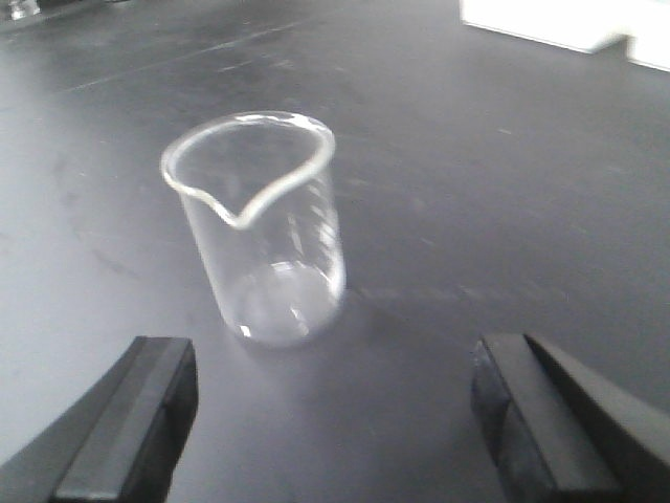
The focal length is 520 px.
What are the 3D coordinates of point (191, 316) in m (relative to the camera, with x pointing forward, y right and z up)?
(0.224, -0.062, -0.036)

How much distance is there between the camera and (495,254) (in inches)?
9.24

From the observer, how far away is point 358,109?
37.3cm

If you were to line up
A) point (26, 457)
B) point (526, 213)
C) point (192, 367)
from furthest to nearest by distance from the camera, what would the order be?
point (526, 213), point (192, 367), point (26, 457)

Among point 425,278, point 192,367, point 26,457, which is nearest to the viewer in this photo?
point 26,457

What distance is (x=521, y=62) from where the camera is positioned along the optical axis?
1.349 ft

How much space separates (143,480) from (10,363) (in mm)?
174

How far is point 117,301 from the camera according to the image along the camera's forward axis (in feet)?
0.779

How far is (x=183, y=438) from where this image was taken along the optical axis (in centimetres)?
10.6

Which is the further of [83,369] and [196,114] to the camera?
[196,114]

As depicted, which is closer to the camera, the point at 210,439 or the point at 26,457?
the point at 26,457

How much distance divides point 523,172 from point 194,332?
0.630 feet

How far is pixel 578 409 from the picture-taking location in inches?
3.37

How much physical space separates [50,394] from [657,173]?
301mm

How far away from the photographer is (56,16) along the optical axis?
71.2 centimetres

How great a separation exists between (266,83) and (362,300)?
0.891 feet

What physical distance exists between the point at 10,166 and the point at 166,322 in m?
0.221

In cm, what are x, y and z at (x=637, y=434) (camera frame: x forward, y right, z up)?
(7.1, 4.1, -2.8)

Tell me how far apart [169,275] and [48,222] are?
10.1 centimetres

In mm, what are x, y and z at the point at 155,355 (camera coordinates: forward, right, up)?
(103, -36, -24)

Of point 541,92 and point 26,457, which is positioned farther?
point 541,92

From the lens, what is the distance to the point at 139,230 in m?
0.281

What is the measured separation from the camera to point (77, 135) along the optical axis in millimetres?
389
